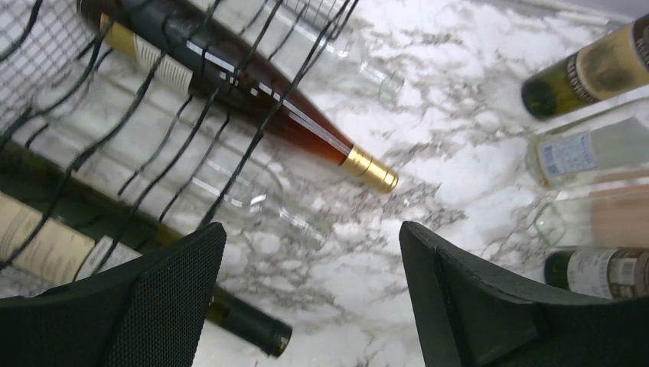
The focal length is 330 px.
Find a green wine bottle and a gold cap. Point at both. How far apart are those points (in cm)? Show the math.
Green wine bottle: pixel (602, 72), depth: about 38.9 cm
Gold cap: pixel (361, 164), depth: about 33.8 cm
Offset across the image: about 31.4 cm
Depth offset = 38.9 - 33.8 = 5.1 cm
Total distance = sqrt(offset across the image^2 + depth offset^2) = sqrt(31.4^2 + 5.1^2) = 31.8 cm
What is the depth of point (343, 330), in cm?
35.5
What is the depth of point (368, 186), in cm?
39.1
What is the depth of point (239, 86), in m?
0.30
